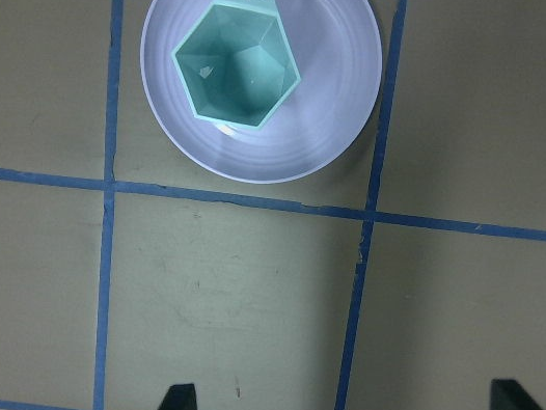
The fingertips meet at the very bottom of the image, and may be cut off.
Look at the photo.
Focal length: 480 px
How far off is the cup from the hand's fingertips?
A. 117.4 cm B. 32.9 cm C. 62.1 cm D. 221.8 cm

B.

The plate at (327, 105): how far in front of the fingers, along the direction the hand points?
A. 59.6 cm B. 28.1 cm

B.

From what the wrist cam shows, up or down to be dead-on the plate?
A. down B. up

B.

